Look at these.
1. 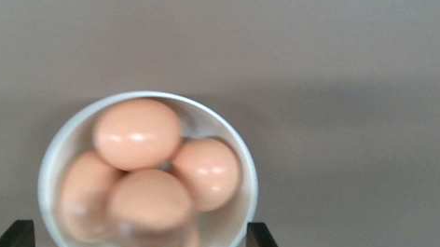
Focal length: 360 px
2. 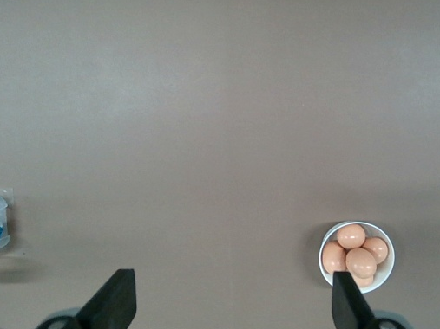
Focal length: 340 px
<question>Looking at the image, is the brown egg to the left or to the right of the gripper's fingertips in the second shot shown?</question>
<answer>right</answer>
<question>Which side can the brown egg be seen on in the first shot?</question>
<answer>left</answer>
